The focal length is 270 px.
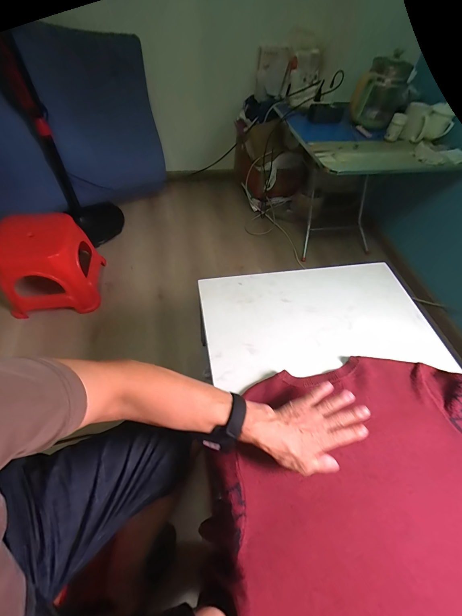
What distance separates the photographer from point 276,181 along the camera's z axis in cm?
140.7

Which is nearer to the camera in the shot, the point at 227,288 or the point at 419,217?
the point at 227,288

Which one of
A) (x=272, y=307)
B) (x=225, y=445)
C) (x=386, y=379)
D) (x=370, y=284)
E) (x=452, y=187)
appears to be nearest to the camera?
(x=225, y=445)

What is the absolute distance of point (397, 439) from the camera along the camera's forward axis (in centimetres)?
45.5

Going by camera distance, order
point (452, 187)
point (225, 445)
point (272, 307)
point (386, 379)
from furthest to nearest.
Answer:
point (452, 187) → point (272, 307) → point (386, 379) → point (225, 445)

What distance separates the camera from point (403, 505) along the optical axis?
40.4cm

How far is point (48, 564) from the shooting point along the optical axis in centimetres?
37.0

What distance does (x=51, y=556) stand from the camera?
0.377 meters

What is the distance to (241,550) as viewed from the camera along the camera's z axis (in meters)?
0.363

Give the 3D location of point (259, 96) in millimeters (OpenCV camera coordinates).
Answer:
(141, -1047, 1352)

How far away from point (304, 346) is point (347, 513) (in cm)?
27.4

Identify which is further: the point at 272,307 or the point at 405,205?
the point at 405,205

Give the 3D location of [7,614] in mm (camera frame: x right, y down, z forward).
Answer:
(-224, 307, 273)

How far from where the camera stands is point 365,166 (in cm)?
88.4

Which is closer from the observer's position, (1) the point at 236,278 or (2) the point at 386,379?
(2) the point at 386,379

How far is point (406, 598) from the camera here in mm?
346

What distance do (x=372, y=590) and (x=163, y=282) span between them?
1.065 m

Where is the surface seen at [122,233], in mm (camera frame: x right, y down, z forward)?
(-571, -394, 1440)

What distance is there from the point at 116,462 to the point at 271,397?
27.8cm

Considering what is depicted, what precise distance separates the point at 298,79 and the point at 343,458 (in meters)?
1.529

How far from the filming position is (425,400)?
0.494 metres

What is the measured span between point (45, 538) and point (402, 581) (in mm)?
482

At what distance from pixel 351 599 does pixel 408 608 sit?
0.072 metres
